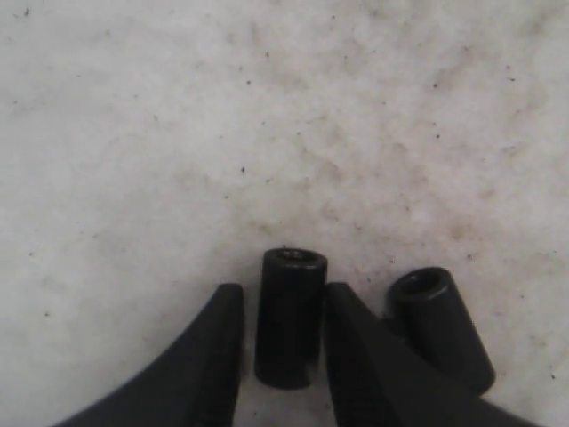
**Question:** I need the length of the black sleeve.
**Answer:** Judging from the image, the black sleeve is about 3.6 centimeters long.

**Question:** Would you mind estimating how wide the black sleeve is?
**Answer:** To fit around the black sleeve, the fingers should spread 1.6 centimeters.

